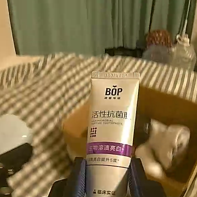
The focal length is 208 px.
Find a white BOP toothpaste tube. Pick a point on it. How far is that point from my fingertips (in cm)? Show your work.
Where the fingertips would meet: at (109, 168), depth ~ 12.9 cm
White BOP toothpaste tube: at (113, 140), depth ~ 11.7 cm
Ahead = object depth - fingertip depth = 11.7 - 12.9 = -1.2 cm
Right of the fingertips ~ 0.2 cm
Down from the fingertips ~ -2.0 cm
Total distance = sqrt(ahead**2 + right**2 + down**2) = sqrt((-1.2)**2 + 0.2**2 + (-2.0)**2) = 2.3 cm
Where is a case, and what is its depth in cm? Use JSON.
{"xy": [6, 135], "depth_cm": 17.3}
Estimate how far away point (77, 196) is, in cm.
8.8
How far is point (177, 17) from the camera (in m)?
2.085
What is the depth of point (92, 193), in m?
0.114
